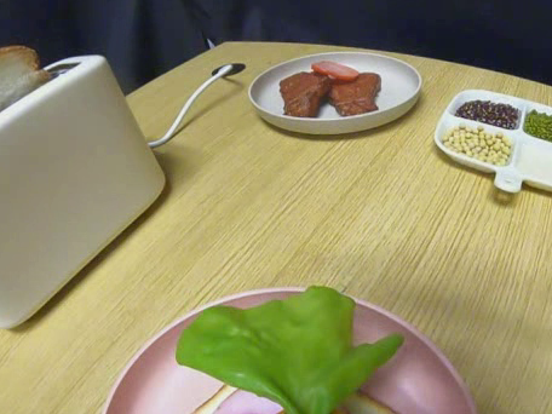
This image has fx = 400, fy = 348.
Tell me how far into the scene the toaster at (27, 193) sits, measured from the camera. I need it in centimeters. No need to be exact.
Answer:
25
Tell me how far into the scene the pink plate at (436, 385) sits, measured from the camera. I need it in centimeters. No need to be exact.
Answer:
17
Tell me how far into the scene the surface at (410, 122) sits, measured from the camera. I need it in centimeters. No need to be exact.
Answer:
40
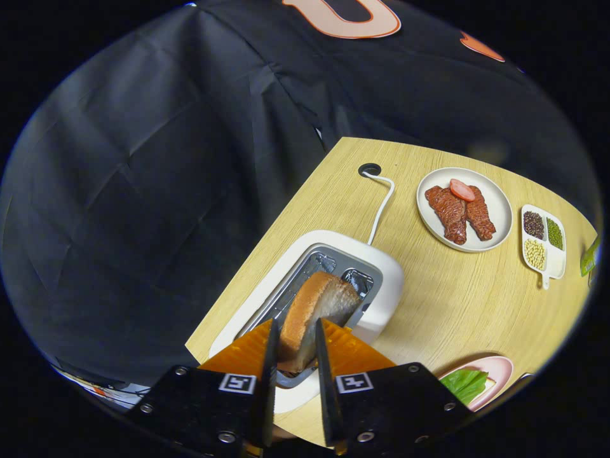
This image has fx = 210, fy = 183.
Tell me how far into the scene the surface at (369, 368) sits, measured from the camera. I need it in centimeters. No need to be exact.
Answer:
7
Tell me how far into the scene the white toaster at (378, 296) sits, measured from the camera. I need it in centimeters. No need to be exact.
Answer:
15
Tell me how far into the scene the wooden table at (457, 305) sits, measured from the camera. I need it in centimeters. No need to be exact.
Answer:
24
